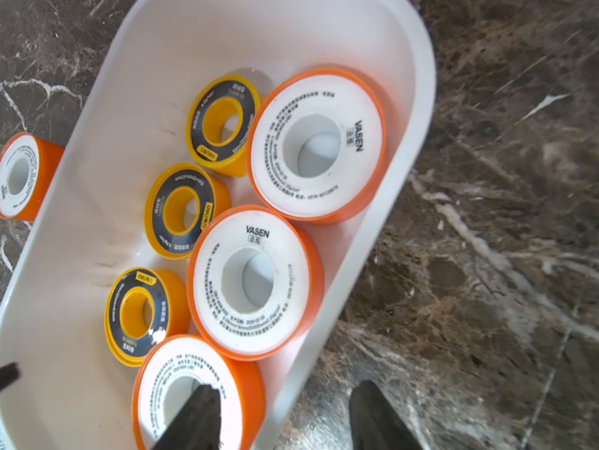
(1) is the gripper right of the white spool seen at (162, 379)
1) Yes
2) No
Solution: 1
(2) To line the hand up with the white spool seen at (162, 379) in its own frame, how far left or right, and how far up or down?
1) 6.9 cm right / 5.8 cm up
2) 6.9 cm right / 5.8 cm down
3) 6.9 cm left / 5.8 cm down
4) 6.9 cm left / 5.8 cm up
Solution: 3
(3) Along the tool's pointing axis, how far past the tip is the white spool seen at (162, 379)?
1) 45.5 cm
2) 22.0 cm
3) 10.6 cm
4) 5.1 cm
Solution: 4
